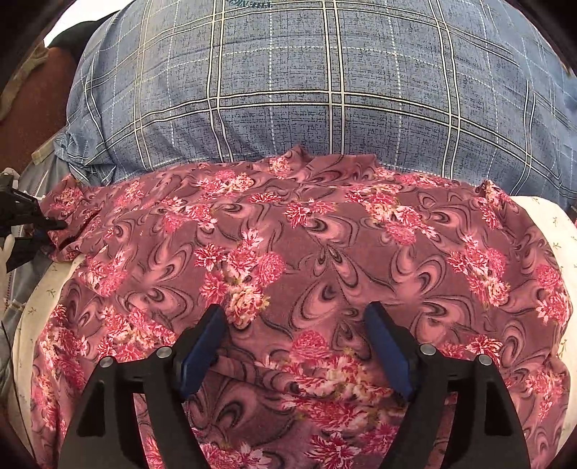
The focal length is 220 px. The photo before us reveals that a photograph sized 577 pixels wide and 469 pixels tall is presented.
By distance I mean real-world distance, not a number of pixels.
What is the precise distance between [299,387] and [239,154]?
27.1 cm

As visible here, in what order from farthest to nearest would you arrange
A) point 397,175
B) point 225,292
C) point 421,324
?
point 397,175 → point 225,292 → point 421,324

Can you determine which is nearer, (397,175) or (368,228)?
(368,228)

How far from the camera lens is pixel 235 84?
217 millimetres

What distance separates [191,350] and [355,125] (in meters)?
0.283

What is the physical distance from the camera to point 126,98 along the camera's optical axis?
22.3 cm

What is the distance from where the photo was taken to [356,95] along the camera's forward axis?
219 millimetres

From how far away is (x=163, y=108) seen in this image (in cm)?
23.3

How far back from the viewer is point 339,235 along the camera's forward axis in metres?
0.145

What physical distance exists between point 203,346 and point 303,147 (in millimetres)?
251

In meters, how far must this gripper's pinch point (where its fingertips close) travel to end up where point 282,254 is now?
0.032

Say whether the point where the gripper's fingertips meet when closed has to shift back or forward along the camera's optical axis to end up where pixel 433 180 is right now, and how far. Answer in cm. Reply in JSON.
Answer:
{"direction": "forward", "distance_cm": 6.2}

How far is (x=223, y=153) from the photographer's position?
27.2cm

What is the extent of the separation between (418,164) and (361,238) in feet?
0.637

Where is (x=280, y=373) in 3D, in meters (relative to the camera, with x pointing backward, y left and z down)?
(-0.090, 0.004, 0.059)

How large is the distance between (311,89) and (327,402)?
11.58 inches

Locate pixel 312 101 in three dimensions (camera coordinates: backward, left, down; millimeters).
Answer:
(-229, -28, -174)

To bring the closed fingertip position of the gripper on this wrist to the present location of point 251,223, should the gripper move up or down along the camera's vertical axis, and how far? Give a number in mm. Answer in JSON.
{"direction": "up", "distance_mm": 53}

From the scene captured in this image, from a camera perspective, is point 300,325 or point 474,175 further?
point 474,175

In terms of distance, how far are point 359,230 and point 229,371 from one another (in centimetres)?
11.8

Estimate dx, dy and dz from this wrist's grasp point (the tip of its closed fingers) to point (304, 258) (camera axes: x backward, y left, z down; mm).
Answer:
(-7, -8, -28)

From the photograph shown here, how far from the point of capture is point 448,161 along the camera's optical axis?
0.234 meters

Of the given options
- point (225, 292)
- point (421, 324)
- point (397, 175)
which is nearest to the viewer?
point (421, 324)

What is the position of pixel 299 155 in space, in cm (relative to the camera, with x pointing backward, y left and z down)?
(-24.3, -1.1, -10.4)

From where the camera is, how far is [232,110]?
23.6 centimetres

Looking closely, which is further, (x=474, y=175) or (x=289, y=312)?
(x=474, y=175)

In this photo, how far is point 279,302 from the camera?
12.0cm
